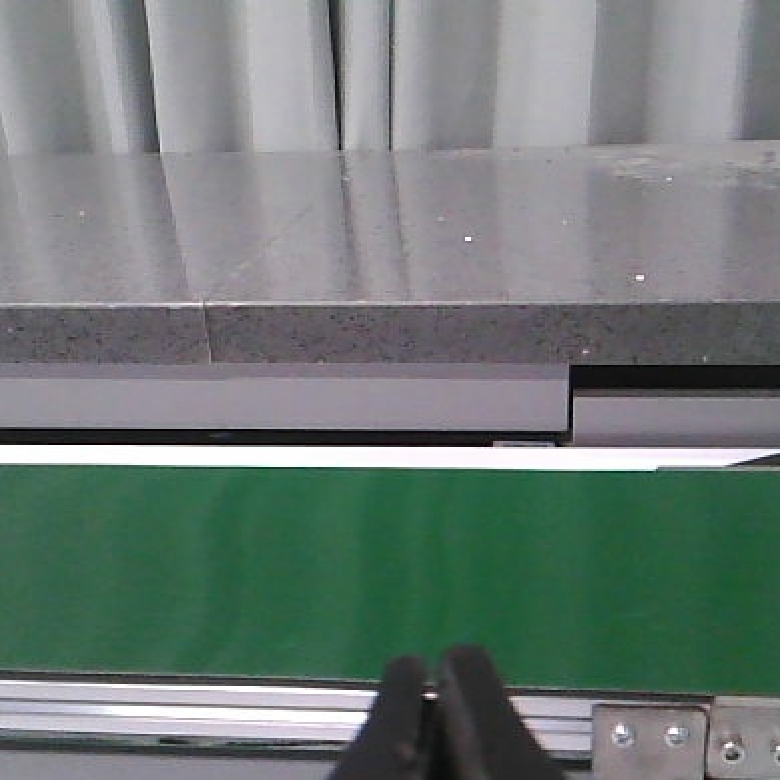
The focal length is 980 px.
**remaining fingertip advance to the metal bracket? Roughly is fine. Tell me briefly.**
Around 0.14 metres to go.

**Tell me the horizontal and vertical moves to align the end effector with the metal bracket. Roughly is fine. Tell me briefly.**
That's 0.06 metres right and 0.11 metres down.

